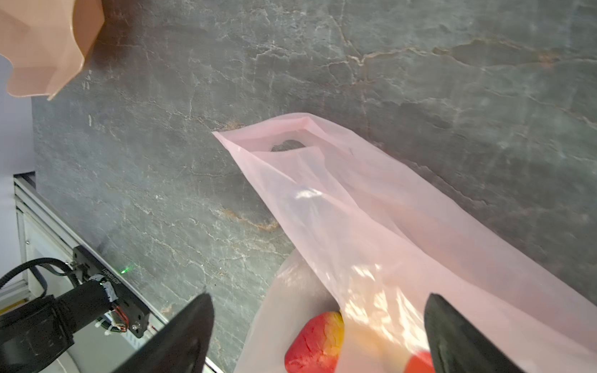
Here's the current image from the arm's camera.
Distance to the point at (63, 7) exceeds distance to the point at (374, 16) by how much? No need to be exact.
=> 0.14 m more distance.
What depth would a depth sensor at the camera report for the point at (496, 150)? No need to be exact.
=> That's 0.17 m.
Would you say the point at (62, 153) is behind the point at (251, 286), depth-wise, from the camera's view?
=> yep
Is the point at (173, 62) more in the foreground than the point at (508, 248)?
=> nope
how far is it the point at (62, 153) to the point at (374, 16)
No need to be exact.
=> My estimate is 0.52 m.
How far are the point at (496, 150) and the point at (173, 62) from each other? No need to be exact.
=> Roughly 0.32 m.
